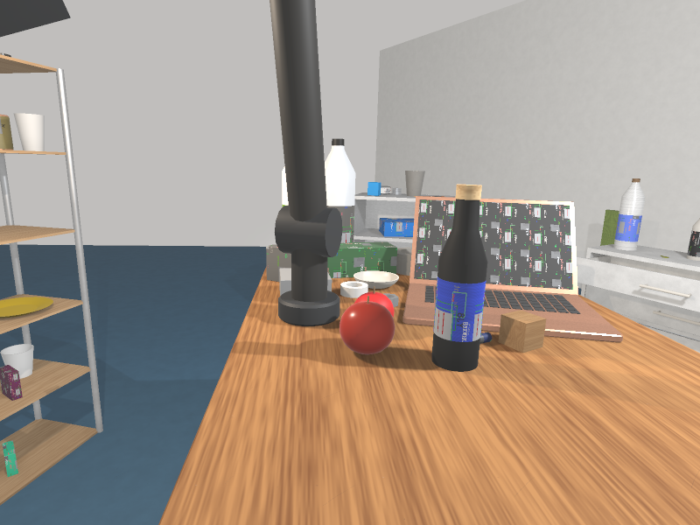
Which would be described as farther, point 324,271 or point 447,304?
point 324,271

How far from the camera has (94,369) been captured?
157.5 centimetres

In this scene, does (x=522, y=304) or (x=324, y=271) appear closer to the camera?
(x=324, y=271)

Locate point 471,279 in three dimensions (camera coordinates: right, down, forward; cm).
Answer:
(14.6, 2.1, 52.5)

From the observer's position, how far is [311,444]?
40.0 cm

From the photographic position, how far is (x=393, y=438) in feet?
1.352

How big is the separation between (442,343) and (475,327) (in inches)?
1.81

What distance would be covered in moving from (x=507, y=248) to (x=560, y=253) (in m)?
0.105

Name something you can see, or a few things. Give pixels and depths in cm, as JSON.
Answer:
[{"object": "bowl", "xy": [376, 277], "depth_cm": 96.6}, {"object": "box", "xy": [362, 259], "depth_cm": 99.4}, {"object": "cube", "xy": [521, 331], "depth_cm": 61.0}]

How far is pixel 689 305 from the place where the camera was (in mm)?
1526

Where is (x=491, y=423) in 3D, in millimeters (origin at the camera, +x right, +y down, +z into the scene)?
(143, 162, 442)

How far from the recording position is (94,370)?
5.168 feet

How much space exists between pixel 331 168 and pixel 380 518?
2.680 ft

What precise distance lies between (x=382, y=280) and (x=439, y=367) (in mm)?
410

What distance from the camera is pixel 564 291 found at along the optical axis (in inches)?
34.22

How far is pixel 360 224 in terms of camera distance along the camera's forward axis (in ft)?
6.545

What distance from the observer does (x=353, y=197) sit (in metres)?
1.059

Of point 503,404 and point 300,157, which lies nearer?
point 503,404
